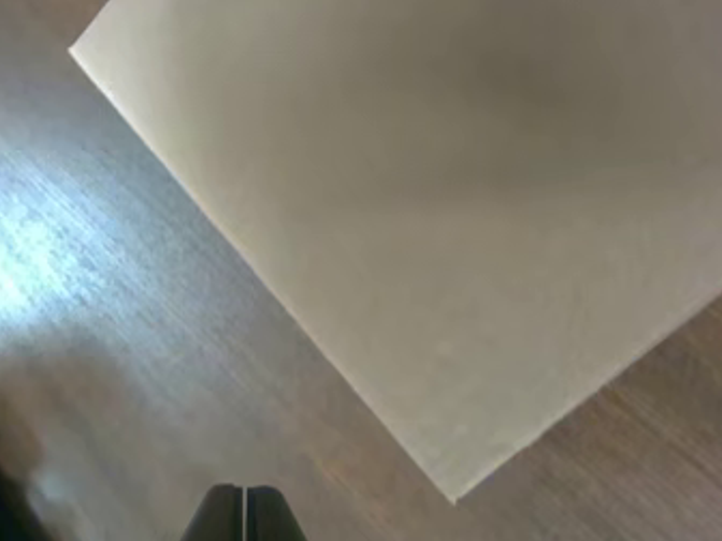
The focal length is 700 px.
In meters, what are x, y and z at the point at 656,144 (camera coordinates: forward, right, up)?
(0.176, 0.068, 0.030)

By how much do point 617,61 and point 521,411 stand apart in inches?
3.50

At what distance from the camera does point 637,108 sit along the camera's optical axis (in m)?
0.178

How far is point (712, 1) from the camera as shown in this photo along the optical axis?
0.575ft

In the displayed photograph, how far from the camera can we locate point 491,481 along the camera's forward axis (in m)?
0.283

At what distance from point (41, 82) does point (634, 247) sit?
346 mm

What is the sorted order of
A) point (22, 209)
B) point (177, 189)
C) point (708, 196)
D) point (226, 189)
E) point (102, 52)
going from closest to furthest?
1. point (708, 196)
2. point (226, 189)
3. point (102, 52)
4. point (177, 189)
5. point (22, 209)

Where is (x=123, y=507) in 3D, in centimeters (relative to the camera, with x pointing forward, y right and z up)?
(34.3, -12.1, -12.2)

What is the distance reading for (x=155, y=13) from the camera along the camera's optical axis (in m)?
0.232

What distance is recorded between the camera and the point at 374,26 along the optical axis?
203 millimetres

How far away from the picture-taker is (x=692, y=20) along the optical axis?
0.176 meters

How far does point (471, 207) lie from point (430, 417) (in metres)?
0.056

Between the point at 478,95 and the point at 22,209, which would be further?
the point at 22,209

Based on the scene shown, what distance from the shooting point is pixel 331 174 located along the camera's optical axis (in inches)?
8.03

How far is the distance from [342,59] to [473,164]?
2.01 inches

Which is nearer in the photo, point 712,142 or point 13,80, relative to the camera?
point 712,142

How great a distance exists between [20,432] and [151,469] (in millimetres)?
94

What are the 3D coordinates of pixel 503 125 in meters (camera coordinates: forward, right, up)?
(0.188, 0.036, 0.038)

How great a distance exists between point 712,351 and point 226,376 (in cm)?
19.7

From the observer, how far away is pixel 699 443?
0.262 m

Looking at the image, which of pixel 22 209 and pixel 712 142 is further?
pixel 22 209

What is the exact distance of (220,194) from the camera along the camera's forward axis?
216mm

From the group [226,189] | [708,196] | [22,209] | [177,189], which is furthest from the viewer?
[22,209]
